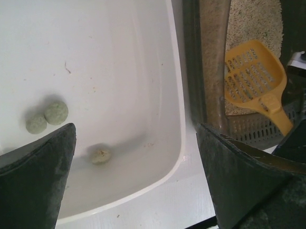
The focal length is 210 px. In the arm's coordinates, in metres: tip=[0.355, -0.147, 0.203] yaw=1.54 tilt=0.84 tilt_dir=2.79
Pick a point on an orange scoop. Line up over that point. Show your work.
Orange scoop: pixel (253, 76)
Spot straight below the gripper: (97, 104)
Gap right in the picture ≈ 0.251 m
Gap up in the picture ≈ 0.044 m
Picture right, in the arm's axes = (cos(yaw), sin(yaw)) = (cos(1.54), sin(1.54)) = (0.031, 1.000)
Picture up, in the arm's axes = (-sin(yaw), cos(yaw)) = (-1.000, 0.031)
Move = gap right × picture right + gap up × picture up = 0.251 × (0.031, 1.000) + 0.044 × (-1.000, 0.031) = (-0.036, 0.252) m
New position = tip + move = (0.355, -0.147) + (-0.036, 0.252) = (0.319, 0.105) m
Length of the move = √((-0.036)² + 0.252²) = 0.255 m
Lined up before moving (within 0.02 m)? 0.255 ≥ 0.02, so no
